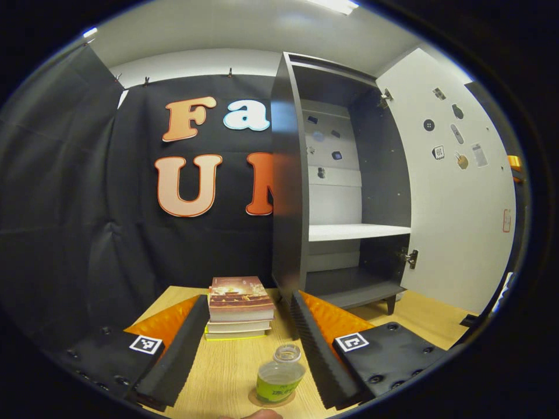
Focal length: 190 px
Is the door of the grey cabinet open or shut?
The cabinet door is wide open.
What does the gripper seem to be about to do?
It looks like it is about to grasp the small clear jar with the green label between its jaws.
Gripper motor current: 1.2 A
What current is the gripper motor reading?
It reads 1.2 A.
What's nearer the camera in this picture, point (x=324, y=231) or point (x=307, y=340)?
point (x=307, y=340)
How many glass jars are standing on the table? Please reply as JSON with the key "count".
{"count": 1}
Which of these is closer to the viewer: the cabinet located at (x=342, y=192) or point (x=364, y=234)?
point (x=364, y=234)
